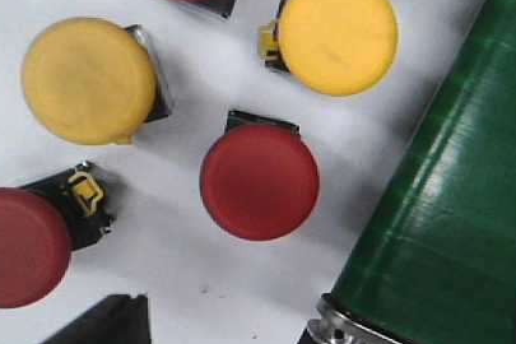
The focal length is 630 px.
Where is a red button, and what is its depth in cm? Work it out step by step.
Pixel: (4, 241)
Endpoints: (4, 187), (4, 307)
Span in pixels = 307 - 187 = 120 px
Actual span ≈ 3.8 cm
Depth = focal length × actual span / span in pixels = 630 × 3.8 / 120 = 19.9 cm
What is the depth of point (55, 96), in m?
0.188
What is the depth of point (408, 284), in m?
0.220
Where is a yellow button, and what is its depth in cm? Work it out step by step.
Pixel: (89, 77)
Endpoints: (89, 18), (89, 144)
Span in pixels = 144 - 18 = 126 px
Actual span ≈ 3.7 cm
Depth = focal length × actual span / span in pixels = 630 × 3.7 / 126 = 18.5 cm
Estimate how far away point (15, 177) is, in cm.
26.2
